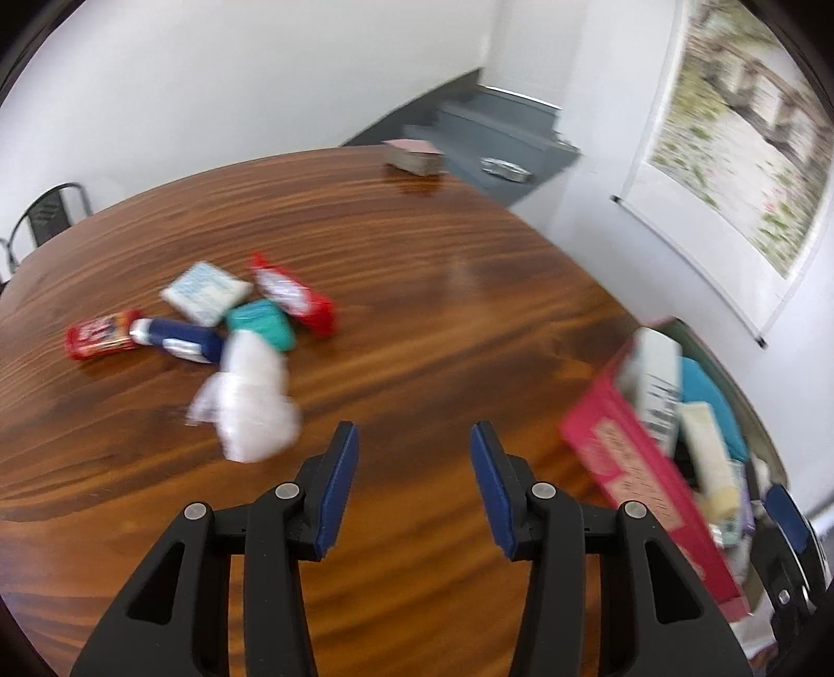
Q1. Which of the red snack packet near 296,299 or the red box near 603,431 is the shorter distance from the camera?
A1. The red box

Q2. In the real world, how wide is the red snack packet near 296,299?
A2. 0.9 in

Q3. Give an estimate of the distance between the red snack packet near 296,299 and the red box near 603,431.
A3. 8.9 in

